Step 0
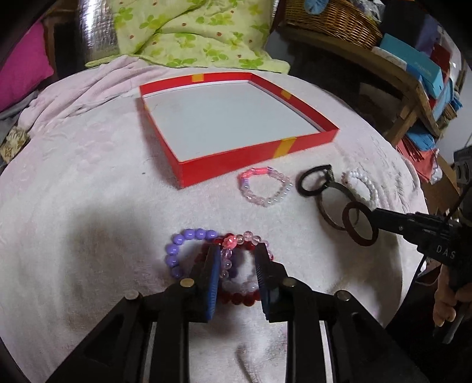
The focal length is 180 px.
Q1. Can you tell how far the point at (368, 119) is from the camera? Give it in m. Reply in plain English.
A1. The picture puts the point at (368, 119) at a depth of 0.650 m.

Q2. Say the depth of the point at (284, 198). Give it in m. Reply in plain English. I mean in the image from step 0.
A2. The point at (284, 198) sits 0.180 m from the camera.

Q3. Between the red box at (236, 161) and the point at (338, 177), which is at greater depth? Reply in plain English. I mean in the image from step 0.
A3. Of the red box at (236, 161) and the point at (338, 177), the more remote from the camera is the point at (338, 177).

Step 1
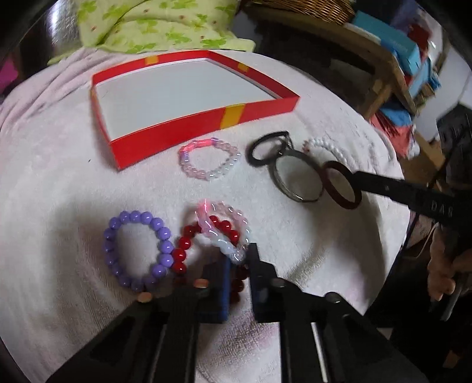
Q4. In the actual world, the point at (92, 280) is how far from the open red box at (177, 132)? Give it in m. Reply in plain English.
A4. The point at (92, 280) and the open red box at (177, 132) sit about 0.141 m from each other.

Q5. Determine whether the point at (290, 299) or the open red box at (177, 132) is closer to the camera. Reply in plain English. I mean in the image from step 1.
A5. When the point at (290, 299) and the open red box at (177, 132) are compared by distance to the camera, the closer is the point at (290, 299).

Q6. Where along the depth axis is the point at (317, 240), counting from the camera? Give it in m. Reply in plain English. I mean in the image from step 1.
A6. The distance from the camera to the point at (317, 240) is 0.142 m.

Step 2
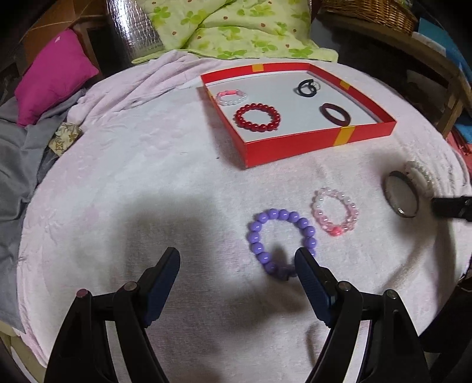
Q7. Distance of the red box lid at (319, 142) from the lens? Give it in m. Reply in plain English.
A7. The distance from the camera to the red box lid at (319, 142) is 0.175 m.

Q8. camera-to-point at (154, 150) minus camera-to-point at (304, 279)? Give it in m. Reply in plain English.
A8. The difference in camera distance, the point at (154, 150) minus the point at (304, 279), is 0.120 m.

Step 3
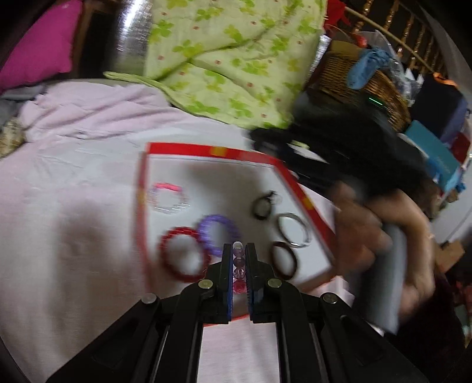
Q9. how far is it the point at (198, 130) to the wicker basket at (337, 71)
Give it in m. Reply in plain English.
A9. distance from the point at (198, 130) to the wicker basket at (337, 71) is roughly 0.634 m

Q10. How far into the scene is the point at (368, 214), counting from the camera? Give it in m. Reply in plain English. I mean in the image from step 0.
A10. The camera depth at the point at (368, 214) is 0.152 m.

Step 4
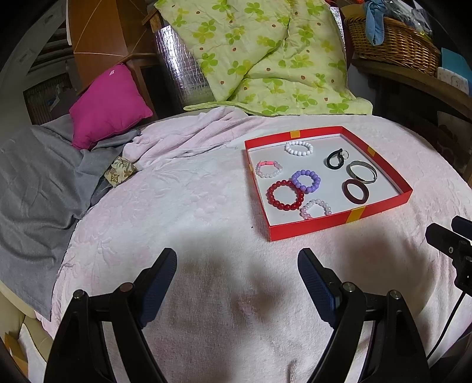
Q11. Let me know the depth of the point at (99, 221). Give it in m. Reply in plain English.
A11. The camera is separated from the point at (99, 221) by 0.366 m.

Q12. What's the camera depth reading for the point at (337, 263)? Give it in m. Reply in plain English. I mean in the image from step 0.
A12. The estimated depth of the point at (337, 263) from the camera is 0.145 m.

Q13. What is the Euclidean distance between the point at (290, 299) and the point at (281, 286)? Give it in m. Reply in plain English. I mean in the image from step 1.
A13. distance from the point at (290, 299) to the point at (281, 286) is roughly 0.009 m

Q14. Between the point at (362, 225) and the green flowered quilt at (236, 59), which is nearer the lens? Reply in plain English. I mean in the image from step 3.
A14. From the camera's viewpoint, the closer of the green flowered quilt at (236, 59) and the point at (362, 225) is the point at (362, 225).

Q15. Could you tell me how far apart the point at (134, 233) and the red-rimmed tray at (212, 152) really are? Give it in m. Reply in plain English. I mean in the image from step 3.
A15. The actual distance between the point at (134, 233) and the red-rimmed tray at (212, 152) is close to 0.197 m.

